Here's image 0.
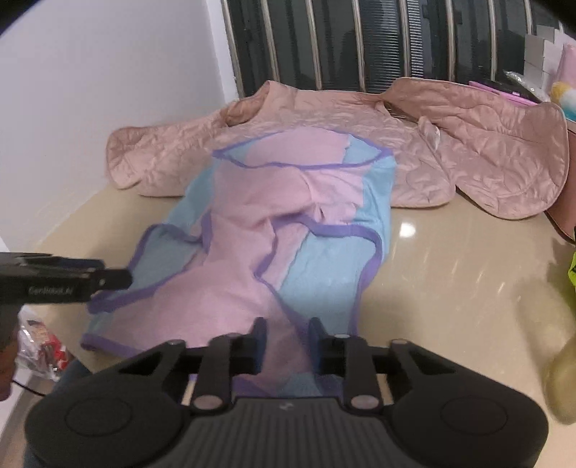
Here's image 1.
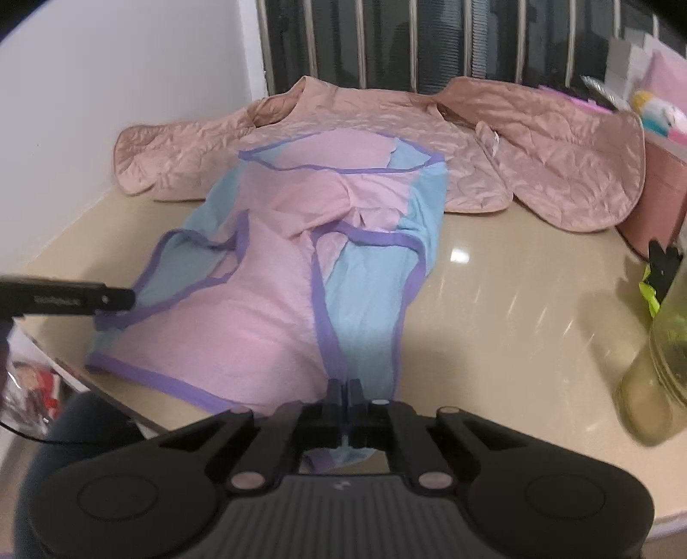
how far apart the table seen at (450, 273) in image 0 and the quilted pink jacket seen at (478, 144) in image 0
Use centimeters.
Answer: 36.9 cm
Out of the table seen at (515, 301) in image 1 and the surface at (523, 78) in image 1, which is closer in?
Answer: the table seen at (515, 301) in image 1
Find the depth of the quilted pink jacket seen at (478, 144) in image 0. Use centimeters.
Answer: 38.4 cm
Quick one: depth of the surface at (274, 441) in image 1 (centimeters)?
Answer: 7.2 cm
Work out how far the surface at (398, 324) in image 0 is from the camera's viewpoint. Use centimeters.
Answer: 18.0 cm
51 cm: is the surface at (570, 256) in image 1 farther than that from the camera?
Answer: no
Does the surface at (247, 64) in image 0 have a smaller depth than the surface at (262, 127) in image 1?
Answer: no
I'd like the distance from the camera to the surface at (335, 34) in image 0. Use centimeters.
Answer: 56.4 cm
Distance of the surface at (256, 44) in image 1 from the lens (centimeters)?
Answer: 70.4 cm
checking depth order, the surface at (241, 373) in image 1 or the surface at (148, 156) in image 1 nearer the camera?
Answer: the surface at (241, 373) in image 1
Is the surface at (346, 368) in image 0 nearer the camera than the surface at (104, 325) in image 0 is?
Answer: yes
